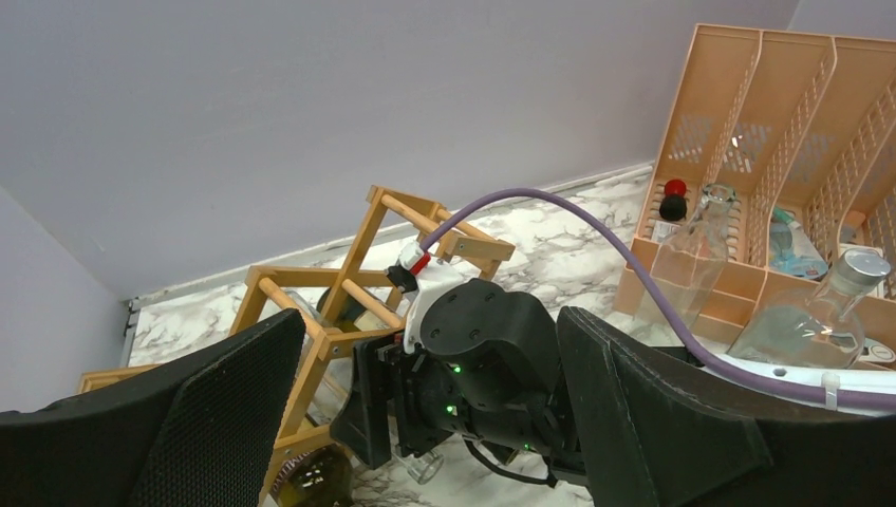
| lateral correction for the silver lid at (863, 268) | 35 centimetres to the right. |
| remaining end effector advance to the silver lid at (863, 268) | 15 centimetres. |
